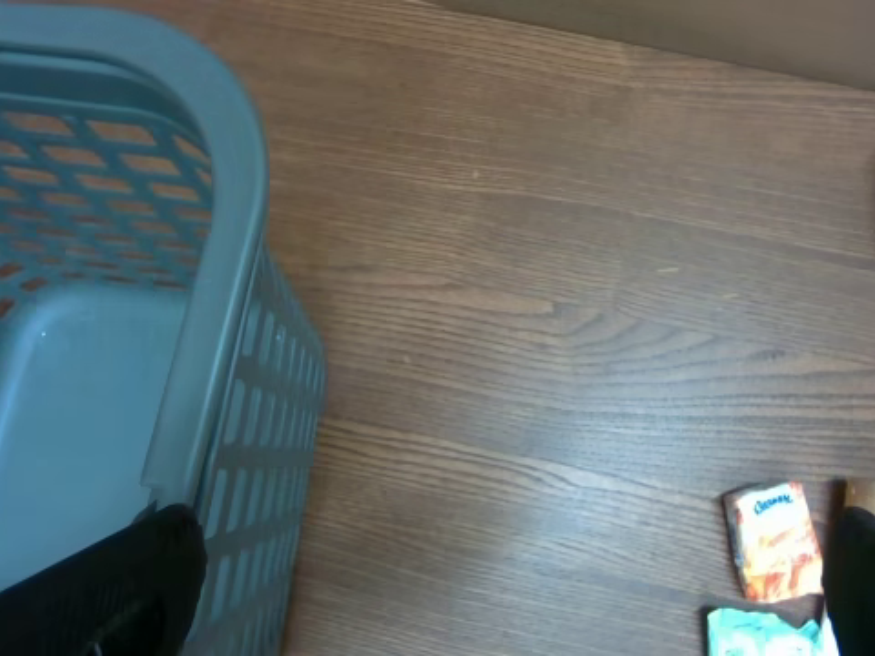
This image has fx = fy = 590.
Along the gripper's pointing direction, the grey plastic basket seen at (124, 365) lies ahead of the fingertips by 29.9 cm.
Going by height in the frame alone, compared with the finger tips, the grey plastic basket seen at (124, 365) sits higher.
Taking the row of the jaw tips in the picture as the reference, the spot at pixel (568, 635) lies below it.
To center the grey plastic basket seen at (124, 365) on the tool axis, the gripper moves 27.6 cm to the left and 13.7 cm down.
